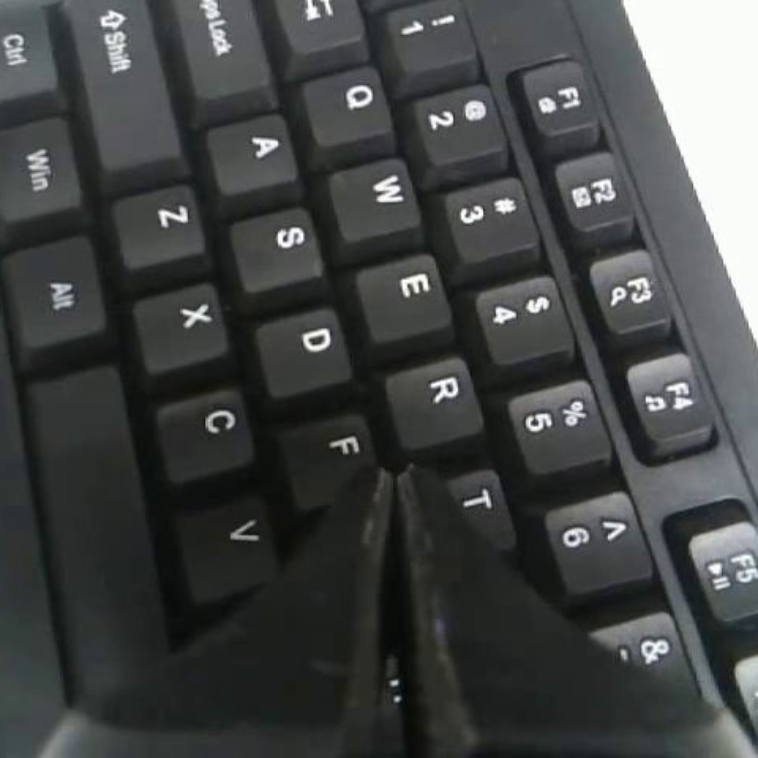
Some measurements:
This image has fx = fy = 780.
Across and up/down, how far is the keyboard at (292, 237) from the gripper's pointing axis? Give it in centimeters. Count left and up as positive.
1.7, 4.5

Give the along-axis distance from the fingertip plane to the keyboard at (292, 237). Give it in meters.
0.031

